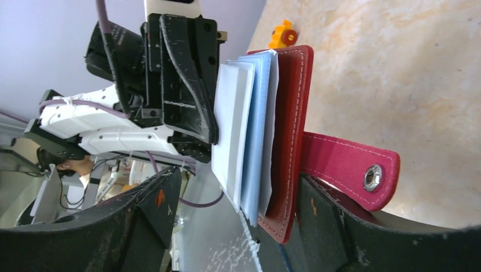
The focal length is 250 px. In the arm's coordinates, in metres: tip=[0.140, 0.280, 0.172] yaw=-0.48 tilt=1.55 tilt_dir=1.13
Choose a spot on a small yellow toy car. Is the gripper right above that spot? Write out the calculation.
Small yellow toy car: pixel (285, 35)
Spot straight below the gripper: (234, 171)
Offset right in the image ≈ -0.053 m, after correcting for the viewing angle (in raw pixels, the point is right of the landing spot)
Offset up in the image ≈ 0.343 m
Image right, in the arm's axes = (cos(yaw), sin(yaw)) = (cos(-0.48), sin(-0.48)) = (0.887, -0.462)
Image up, in the arm's axes = (-sin(yaw), cos(yaw)) = (0.462, 0.887)
Move = offset right × image right + offset up × image up = -0.053 × (0.887, -0.462) + 0.343 × (0.462, 0.887) = (0.111, 0.329) m
Goal = tip + move = (0.140, 0.280) + (0.111, 0.329) = (0.251, 0.609) m
Distance to move = √(0.111² + 0.329²) = 0.347 m
Lined up (within 0.02 m)? 0.347 ≥ 0.02, so no
